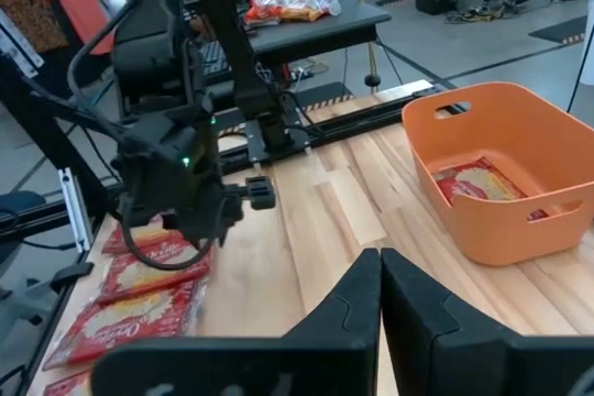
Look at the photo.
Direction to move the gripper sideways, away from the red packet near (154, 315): right.
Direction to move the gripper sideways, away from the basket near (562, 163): left.
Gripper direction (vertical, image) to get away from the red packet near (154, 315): up.
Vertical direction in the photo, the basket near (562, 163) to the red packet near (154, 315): down.
